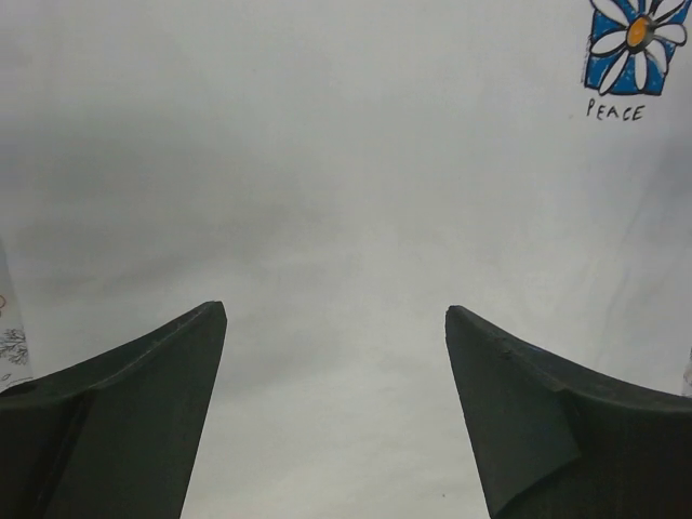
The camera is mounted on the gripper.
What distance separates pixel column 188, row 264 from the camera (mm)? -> roughly 205 mm
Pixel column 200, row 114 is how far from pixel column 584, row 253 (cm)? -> roughly 26.5 cm
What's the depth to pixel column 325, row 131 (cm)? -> roughly 21.1 cm
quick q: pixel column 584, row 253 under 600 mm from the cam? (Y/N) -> Y
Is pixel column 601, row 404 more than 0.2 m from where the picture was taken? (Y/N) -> N
